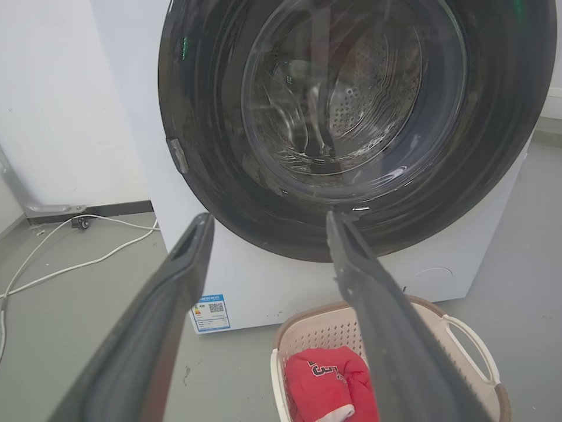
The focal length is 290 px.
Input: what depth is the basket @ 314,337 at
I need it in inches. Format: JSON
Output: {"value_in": 21.6}
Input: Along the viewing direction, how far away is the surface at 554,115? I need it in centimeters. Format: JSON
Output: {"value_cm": 141.2}
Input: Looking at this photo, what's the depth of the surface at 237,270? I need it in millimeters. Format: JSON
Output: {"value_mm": 550}
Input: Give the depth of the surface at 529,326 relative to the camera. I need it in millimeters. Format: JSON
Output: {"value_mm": 625}
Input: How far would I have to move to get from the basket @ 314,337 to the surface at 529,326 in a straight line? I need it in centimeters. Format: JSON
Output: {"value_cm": 49.5}
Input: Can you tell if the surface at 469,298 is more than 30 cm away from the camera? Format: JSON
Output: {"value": true}
